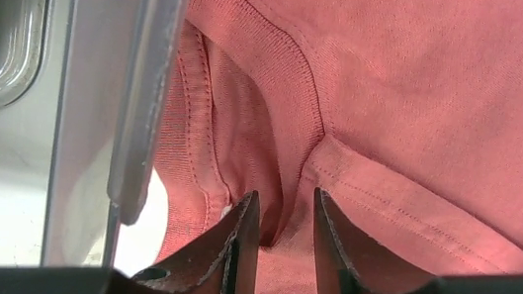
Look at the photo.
[request] For alignment with the cloth at [396, 62], would you move the gripper left or right?
[reply] Right.
[request] Along the gripper's pointing direction, would the cloth at [396, 62] lie beyond a 10 cm advance? Answer yes or no.
[reply] No.
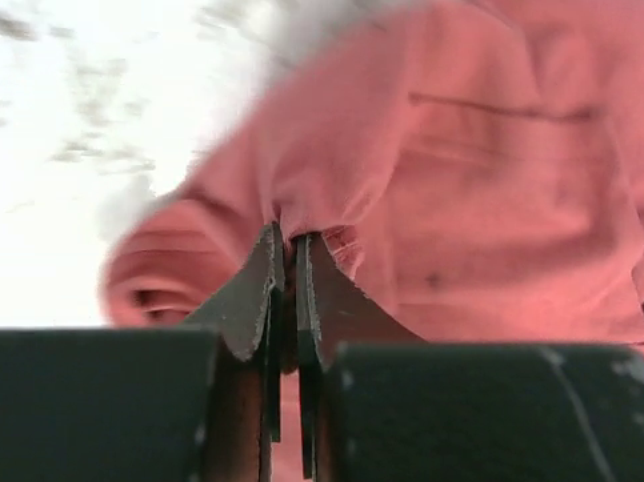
[request] For alignment with the cloth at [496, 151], would you move the gripper left or right?
[reply] Right.
[request] Along the gripper's pointing direction, would the cloth lie beyond a 3 cm advance? Answer yes or no.
[reply] Yes.
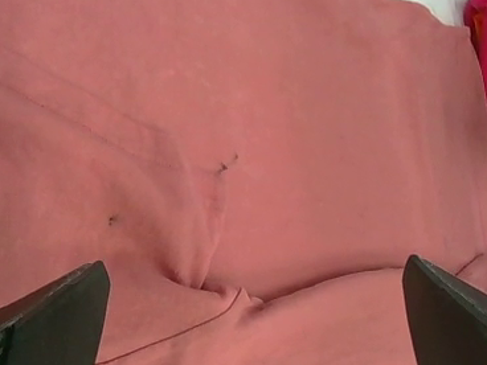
[request] For alignment with the cloth at [82, 76], would you move the gripper left or right?
[reply] Left.
[request] Along the gripper's pointing direction, would the cloth at [82, 76] lie beyond a 20 cm advance? Answer yes or no.
[reply] No.
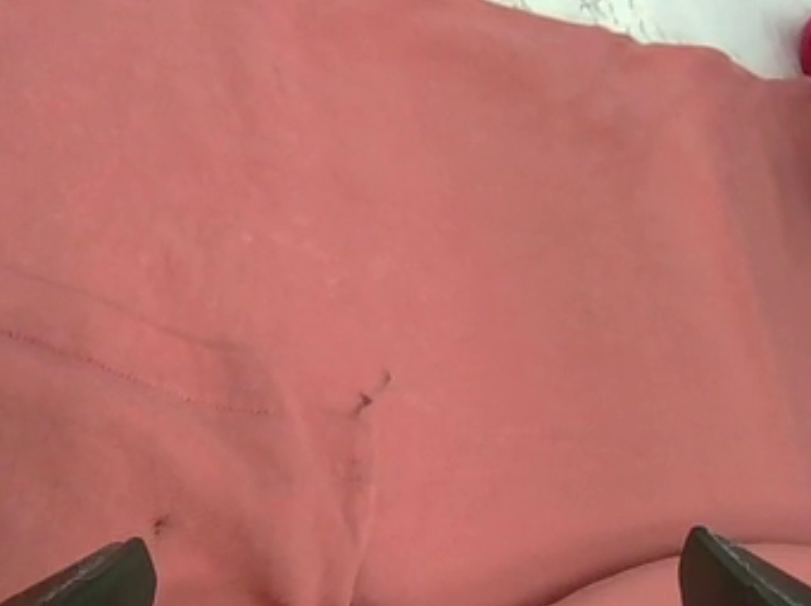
[request] For alignment with the cloth at [89, 215], would you move the gripper left or right?
[reply] Left.
[request] Along the gripper's pointing direction, would the cloth at [89, 215] lie beyond a 32 cm advance? Answer yes or no.
[reply] No.
